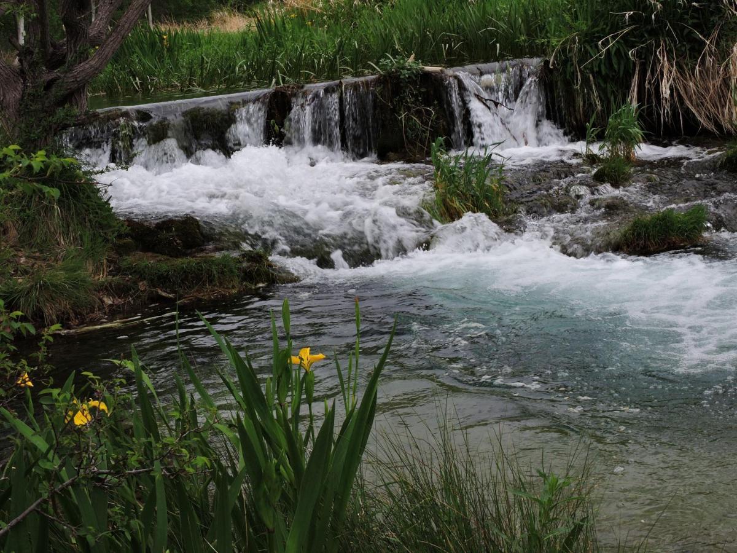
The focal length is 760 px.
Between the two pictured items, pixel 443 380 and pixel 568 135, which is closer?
pixel 443 380

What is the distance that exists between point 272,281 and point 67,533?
5275mm

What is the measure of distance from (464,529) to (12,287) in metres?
5.07

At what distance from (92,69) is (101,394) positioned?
592 centimetres

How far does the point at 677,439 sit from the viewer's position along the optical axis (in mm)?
3291

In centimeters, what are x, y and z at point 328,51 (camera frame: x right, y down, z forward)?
(-70, -397, 1340)

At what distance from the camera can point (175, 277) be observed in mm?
6883

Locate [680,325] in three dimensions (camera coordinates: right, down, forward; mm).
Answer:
(2004, 318, 4891)

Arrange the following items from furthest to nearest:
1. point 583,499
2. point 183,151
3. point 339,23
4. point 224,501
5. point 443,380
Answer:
point 339,23 → point 183,151 → point 443,380 → point 583,499 → point 224,501

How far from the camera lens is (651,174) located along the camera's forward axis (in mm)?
8883

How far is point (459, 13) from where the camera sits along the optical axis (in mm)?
12852

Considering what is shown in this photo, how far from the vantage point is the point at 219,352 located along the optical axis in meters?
5.32

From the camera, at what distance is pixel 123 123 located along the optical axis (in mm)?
10773

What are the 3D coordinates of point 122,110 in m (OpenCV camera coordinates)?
(-3.54, -2.38, 10.95)

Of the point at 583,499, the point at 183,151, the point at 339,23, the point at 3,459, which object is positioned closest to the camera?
the point at 583,499

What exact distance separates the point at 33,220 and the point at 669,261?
221 inches

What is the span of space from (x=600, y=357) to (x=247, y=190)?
5.79 m

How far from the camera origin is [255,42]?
1485 centimetres

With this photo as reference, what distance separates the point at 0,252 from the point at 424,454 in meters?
4.63

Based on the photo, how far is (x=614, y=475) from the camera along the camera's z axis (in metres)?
2.96

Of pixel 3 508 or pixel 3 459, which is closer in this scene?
pixel 3 508

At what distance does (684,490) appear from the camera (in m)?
2.82

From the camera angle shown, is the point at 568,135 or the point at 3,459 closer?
the point at 3,459
